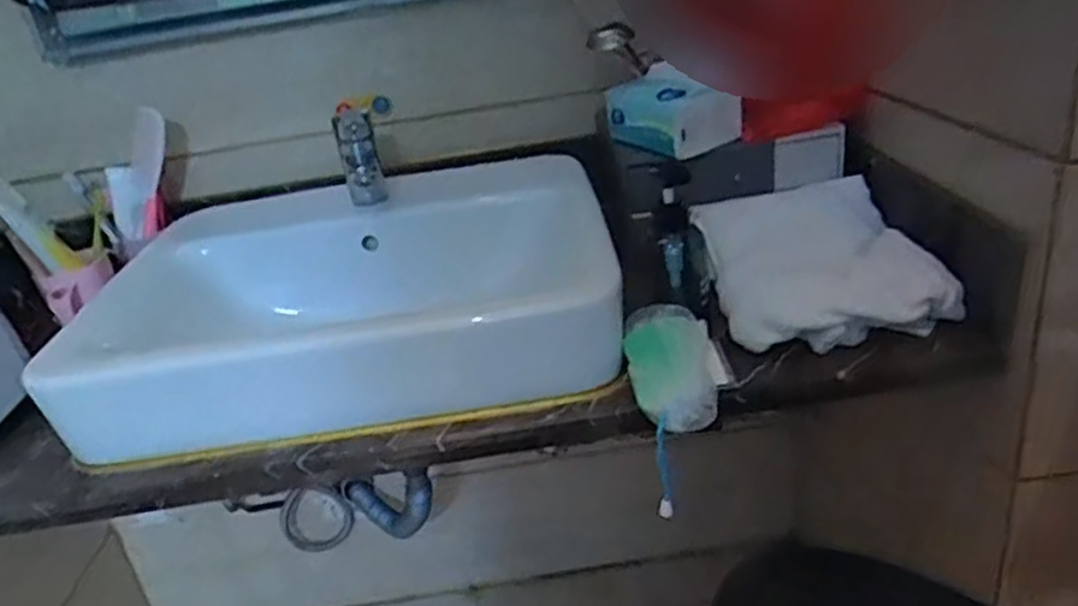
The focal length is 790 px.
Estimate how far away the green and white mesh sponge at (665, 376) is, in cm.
68.0
